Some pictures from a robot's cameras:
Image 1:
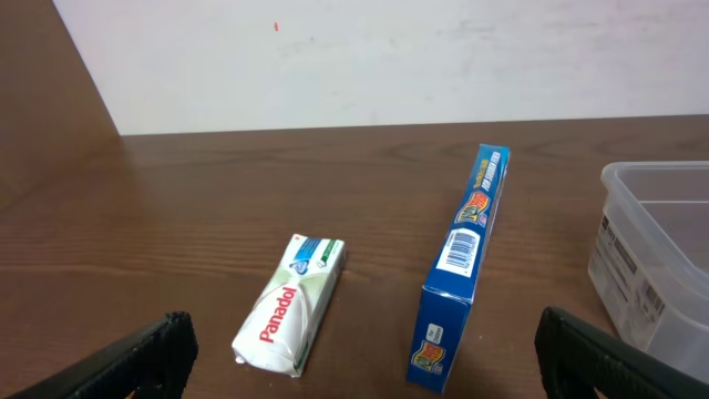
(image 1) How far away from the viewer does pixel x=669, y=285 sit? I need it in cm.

19.4 centimetres.

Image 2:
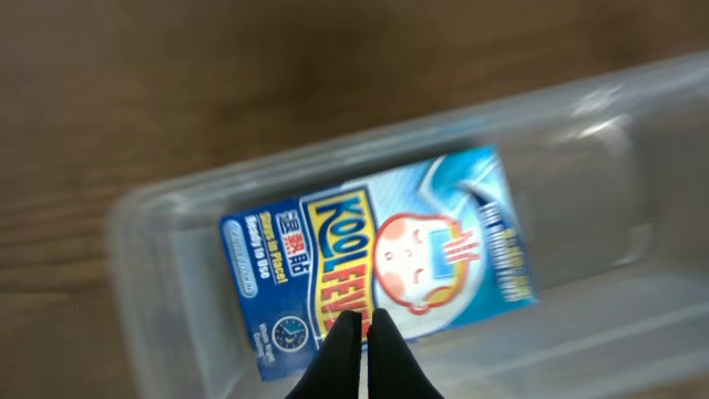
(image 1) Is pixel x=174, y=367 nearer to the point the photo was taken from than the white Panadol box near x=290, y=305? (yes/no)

Yes.

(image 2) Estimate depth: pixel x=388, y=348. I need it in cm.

7.0 centimetres.

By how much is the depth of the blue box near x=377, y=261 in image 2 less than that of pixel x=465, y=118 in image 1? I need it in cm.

37.2 centimetres.

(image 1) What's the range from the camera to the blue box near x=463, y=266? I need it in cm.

19.2 centimetres.

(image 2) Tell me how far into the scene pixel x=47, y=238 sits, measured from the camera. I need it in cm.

23.3 centimetres.

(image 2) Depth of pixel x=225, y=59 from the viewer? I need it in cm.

24.2 centimetres.

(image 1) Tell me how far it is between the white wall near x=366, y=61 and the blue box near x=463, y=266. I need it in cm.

43.9 centimetres.

